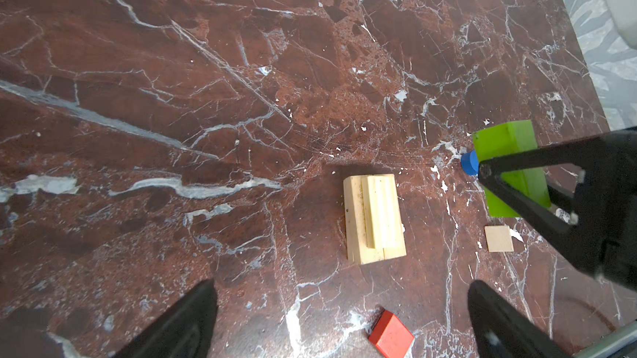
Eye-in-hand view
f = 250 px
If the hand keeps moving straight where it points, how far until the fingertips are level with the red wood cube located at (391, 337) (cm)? 7
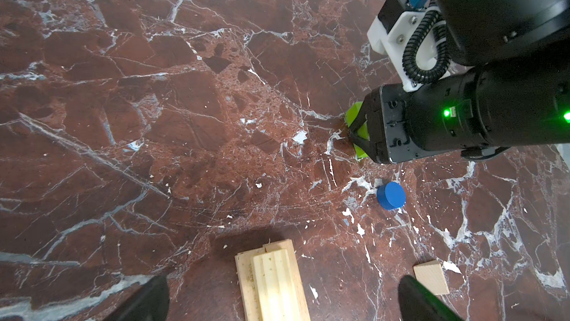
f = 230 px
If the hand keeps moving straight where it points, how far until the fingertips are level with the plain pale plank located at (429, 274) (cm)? 11
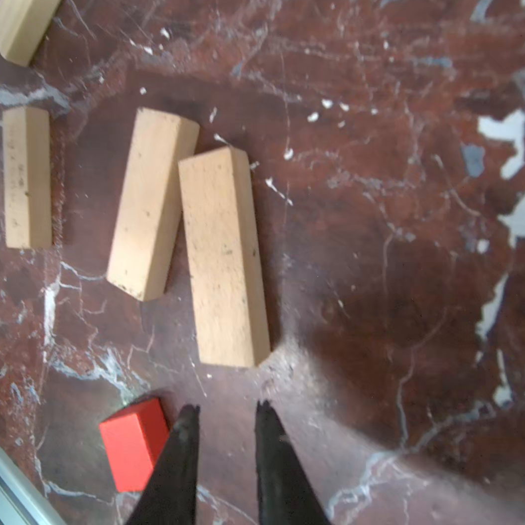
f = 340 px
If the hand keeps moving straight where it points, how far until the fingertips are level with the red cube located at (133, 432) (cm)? 4
